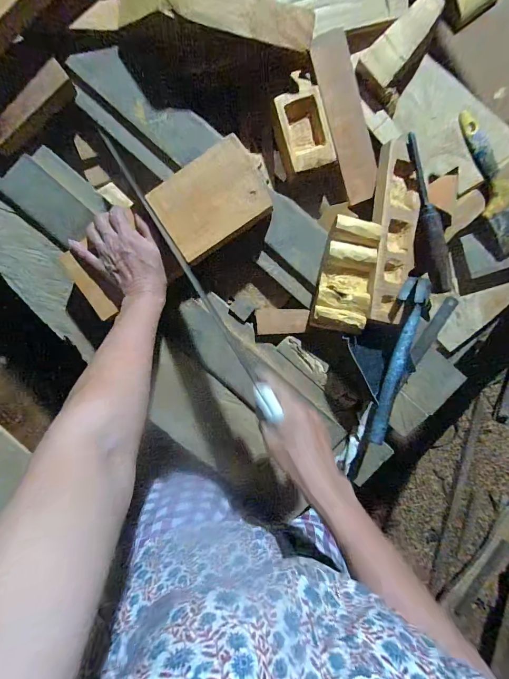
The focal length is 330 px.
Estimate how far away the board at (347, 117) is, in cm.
46.0
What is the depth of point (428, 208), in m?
0.45
